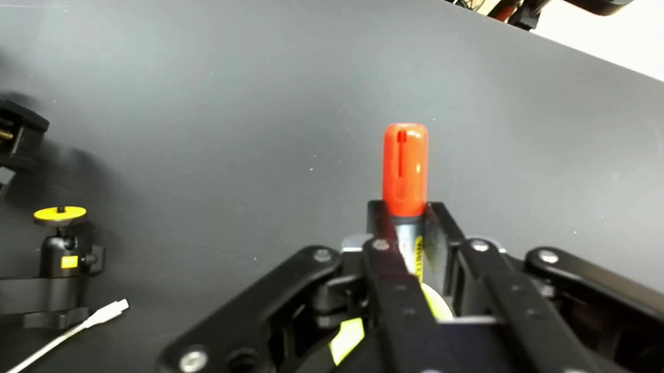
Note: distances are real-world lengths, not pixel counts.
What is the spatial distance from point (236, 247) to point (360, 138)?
15.4 centimetres

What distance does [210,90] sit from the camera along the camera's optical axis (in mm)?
385

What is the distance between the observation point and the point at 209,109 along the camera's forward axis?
38.2 cm

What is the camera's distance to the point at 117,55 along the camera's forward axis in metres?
0.381

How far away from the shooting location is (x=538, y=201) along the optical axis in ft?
1.316

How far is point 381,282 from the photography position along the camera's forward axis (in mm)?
101

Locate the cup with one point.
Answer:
(434, 304)

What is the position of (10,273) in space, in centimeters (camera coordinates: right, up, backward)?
(-27.0, -7.3, -34.7)

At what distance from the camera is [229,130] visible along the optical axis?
38.2 centimetres

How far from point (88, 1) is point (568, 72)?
0.478 meters

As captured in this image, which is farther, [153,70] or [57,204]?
[153,70]

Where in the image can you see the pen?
(404, 171)

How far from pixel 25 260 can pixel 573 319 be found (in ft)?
1.319

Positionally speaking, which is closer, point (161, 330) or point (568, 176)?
point (161, 330)

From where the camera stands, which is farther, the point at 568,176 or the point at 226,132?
the point at 568,176

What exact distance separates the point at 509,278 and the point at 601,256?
0.371 metres

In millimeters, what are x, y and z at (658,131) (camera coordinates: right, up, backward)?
(340, 57, -425)

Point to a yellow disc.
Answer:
(58, 213)

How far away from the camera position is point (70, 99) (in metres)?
0.372

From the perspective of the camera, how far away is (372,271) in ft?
0.365
